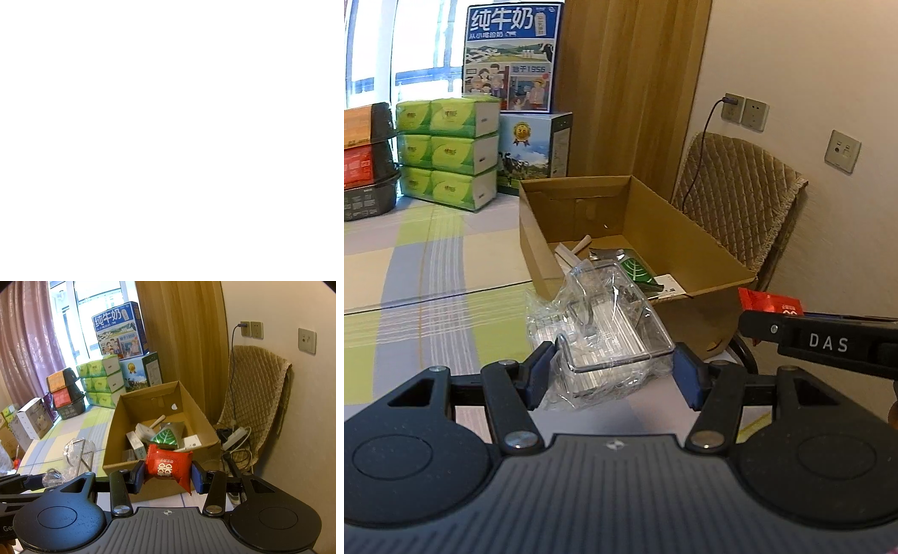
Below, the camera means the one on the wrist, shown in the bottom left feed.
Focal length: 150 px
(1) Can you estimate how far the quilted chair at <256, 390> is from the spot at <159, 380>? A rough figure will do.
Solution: About 49 cm
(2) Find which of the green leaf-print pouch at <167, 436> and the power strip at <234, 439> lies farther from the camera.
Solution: The power strip
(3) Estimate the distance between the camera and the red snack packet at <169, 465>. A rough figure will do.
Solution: About 13 cm
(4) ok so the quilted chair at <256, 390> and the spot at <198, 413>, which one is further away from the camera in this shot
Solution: The quilted chair at <256, 390>
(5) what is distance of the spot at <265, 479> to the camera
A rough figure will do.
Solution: About 83 cm
